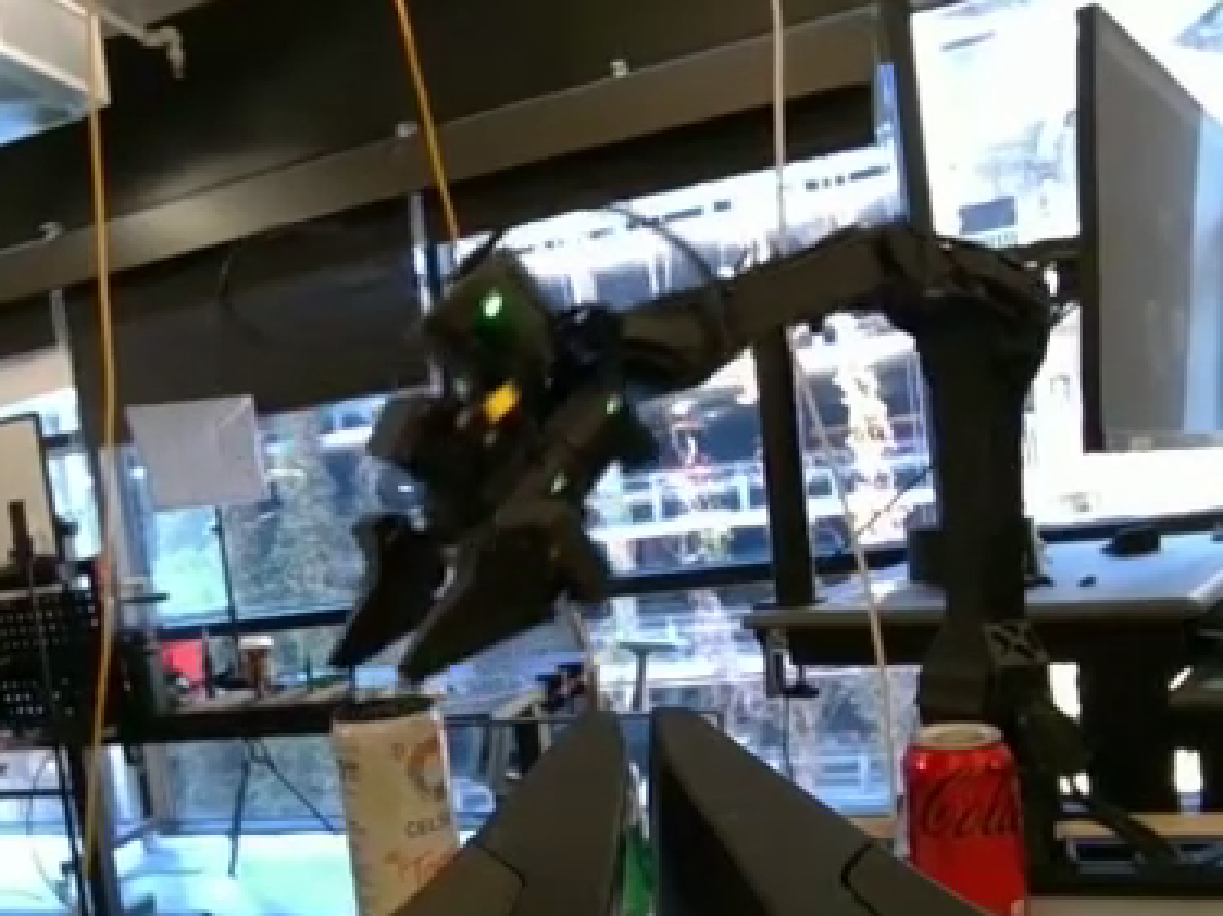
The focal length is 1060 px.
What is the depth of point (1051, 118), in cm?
282.3
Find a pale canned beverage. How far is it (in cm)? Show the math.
Location: (396, 823)
Edges: (345, 813), (451, 798)
Apparent size = sqrt((451 - 345)**2 + (813 - 798)**2) = 107 px
Real size ~ 5.3 cm
Depth = focal length * real size / apparent size = 1060 * 5.3 / 107 = 52.5 cm
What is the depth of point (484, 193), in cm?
335.3
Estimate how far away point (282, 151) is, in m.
3.487
